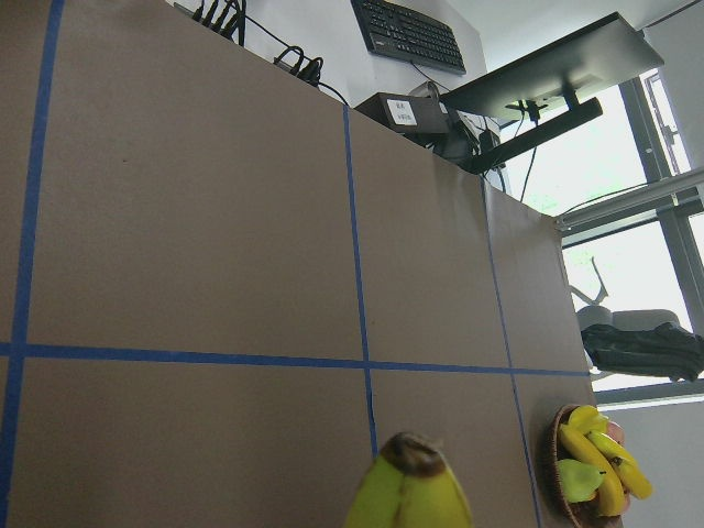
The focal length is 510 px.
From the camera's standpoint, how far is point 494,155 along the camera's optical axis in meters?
1.156

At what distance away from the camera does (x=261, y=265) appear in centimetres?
57.3

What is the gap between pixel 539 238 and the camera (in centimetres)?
121.1

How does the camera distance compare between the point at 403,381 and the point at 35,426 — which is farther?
the point at 403,381

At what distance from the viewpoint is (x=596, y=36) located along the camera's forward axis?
0.840m

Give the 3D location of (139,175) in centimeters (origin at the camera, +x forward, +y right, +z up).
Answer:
(49.4, -20.6, 8.8)

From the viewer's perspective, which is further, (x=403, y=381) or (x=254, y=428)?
(x=403, y=381)

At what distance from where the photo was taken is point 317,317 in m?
0.615

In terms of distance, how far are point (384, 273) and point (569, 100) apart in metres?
0.626

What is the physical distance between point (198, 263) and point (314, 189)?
0.696 ft

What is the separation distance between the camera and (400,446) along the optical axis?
21.7 cm

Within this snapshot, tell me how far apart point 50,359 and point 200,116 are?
30.2 centimetres

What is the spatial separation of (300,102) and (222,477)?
1.578 feet

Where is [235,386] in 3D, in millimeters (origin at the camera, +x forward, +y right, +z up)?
(508, -115, -120)

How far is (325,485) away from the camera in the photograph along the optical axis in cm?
55.5

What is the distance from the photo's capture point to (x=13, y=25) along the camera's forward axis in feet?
1.454

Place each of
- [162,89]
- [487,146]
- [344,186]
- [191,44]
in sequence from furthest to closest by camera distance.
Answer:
[487,146] → [344,186] → [191,44] → [162,89]

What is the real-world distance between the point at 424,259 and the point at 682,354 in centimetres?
155.0

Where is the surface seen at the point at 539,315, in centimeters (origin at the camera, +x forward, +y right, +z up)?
(109.2, 40.1, -10.5)

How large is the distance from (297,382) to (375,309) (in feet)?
0.578

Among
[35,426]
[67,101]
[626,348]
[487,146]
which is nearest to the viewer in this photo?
[35,426]

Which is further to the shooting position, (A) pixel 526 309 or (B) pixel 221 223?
(A) pixel 526 309

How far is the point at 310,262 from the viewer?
633mm
